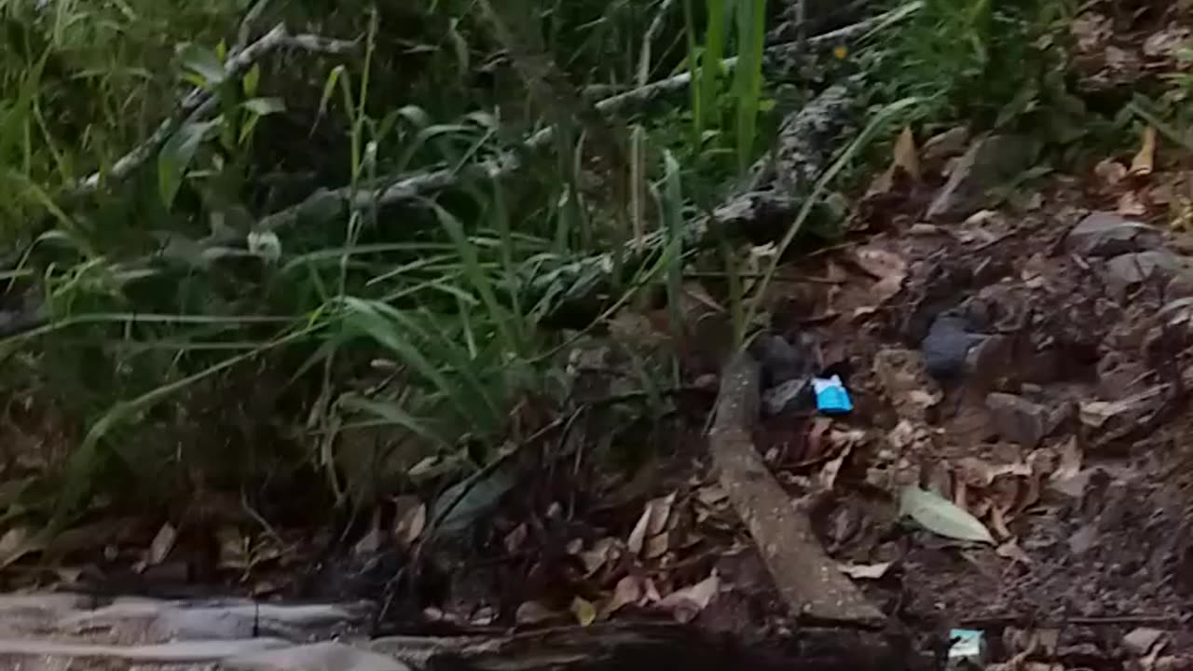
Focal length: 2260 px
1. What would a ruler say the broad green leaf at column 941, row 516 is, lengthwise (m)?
Best guess, 0.139m.
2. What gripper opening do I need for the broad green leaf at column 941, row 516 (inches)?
Best guess: 1.9in.
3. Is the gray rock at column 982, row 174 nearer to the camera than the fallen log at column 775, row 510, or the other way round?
The fallen log is in front.
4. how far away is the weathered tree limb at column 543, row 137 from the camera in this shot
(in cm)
Roughly 338.6cm.
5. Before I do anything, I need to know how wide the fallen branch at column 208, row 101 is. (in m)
About 0.039m across.
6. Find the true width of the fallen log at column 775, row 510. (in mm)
My estimate is 82mm.
